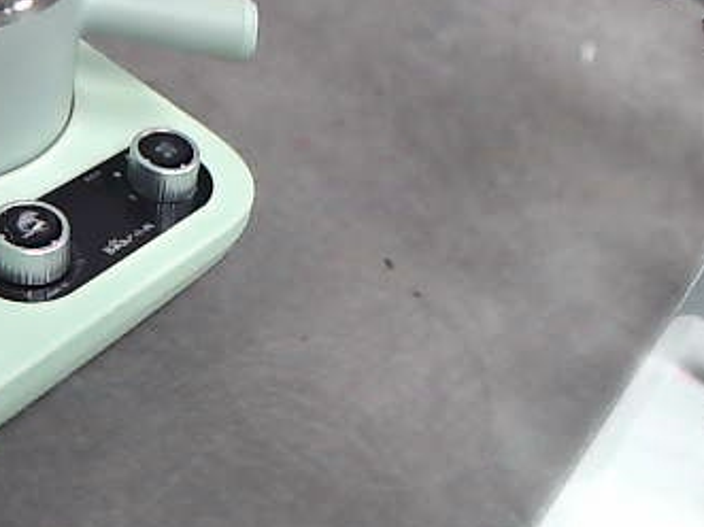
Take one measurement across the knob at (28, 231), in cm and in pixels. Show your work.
Real size: about 3.6 cm
Edges: (28, 202), (28, 285)
Size in the image = 285 - 202 = 83 px
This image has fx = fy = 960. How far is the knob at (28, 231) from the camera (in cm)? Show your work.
Distance from the camera = focal length * real size / size in the image = 960 * 3.6 / 83 = 41.6 cm
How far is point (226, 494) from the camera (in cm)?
44.2
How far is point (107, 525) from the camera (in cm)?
41.6
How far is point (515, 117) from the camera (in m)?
0.70
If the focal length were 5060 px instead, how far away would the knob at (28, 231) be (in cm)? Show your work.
Distance from the camera = focal length * real size / size in the image = 5060 * 3.6 / 83 = 219.5 cm
